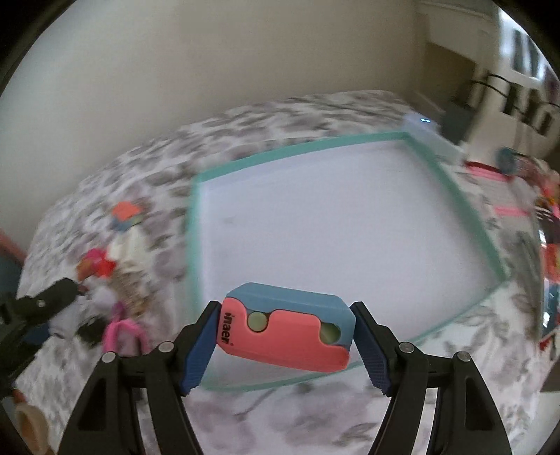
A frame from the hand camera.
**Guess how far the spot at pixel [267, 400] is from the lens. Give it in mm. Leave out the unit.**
144

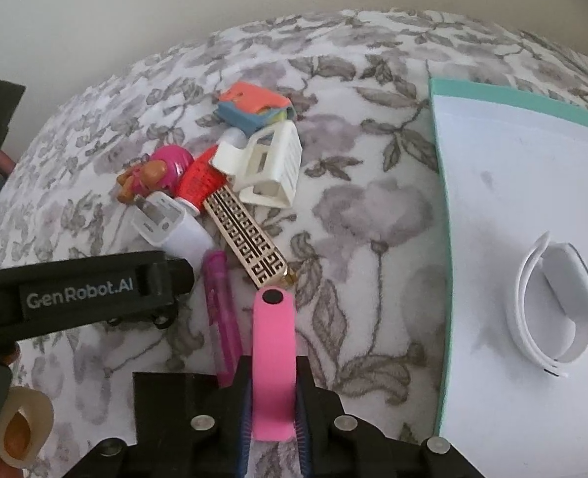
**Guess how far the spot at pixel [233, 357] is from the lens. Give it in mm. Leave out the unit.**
139

